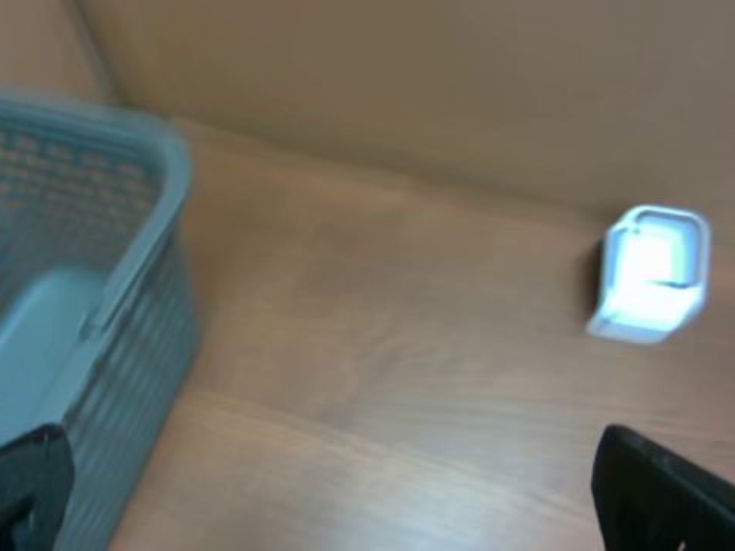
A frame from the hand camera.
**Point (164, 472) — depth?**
50.4cm from the camera.

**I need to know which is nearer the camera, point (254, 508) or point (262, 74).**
Point (254, 508), by the look of it.

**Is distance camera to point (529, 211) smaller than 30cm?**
Nope.

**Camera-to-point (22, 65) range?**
Estimated at 60.6cm.

